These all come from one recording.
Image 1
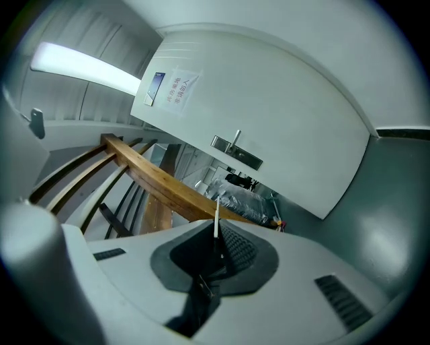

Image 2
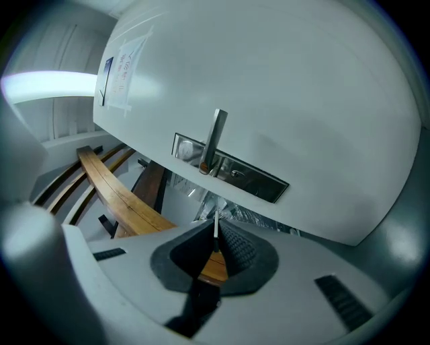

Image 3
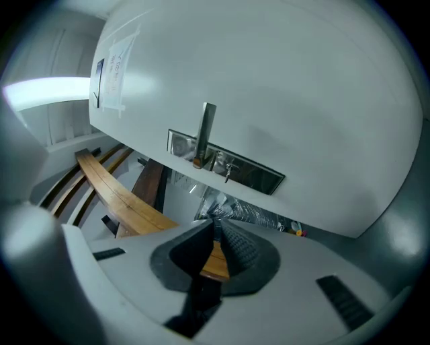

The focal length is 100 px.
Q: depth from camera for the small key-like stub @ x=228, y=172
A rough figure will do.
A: 27 cm
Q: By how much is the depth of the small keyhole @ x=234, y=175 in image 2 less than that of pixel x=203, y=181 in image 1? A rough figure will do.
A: 499 cm
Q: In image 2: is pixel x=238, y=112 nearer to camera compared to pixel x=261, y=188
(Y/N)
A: Y
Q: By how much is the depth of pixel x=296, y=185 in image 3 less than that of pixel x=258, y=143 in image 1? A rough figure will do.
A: 34 cm
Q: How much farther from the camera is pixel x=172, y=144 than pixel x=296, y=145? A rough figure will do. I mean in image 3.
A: 9 cm
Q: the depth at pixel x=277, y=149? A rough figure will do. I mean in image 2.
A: 21 cm
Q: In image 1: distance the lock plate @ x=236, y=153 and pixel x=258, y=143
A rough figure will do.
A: 15 cm
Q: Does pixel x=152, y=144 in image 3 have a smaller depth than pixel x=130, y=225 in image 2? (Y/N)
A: Y
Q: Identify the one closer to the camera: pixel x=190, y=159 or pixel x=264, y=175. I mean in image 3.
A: Pixel x=264, y=175
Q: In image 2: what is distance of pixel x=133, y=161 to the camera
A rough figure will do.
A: 293 cm
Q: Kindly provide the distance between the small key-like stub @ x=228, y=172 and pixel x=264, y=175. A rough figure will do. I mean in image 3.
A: 9 cm
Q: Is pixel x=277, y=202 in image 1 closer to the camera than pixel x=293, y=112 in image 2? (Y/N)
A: N
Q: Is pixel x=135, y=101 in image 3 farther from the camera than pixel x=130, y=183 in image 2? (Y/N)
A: N
